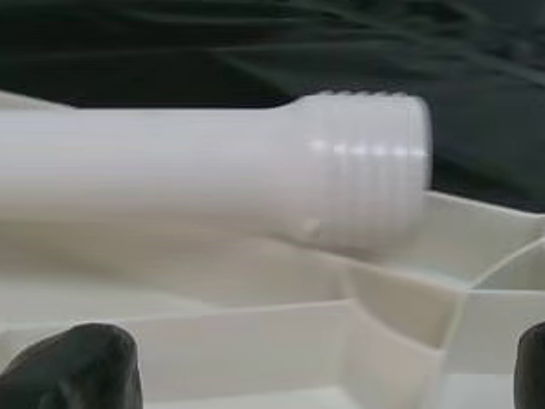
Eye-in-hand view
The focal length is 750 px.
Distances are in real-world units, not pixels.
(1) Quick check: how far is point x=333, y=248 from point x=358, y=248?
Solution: 0.7 cm
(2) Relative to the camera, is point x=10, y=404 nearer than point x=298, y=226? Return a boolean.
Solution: True
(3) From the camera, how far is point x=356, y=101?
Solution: 22.1 cm
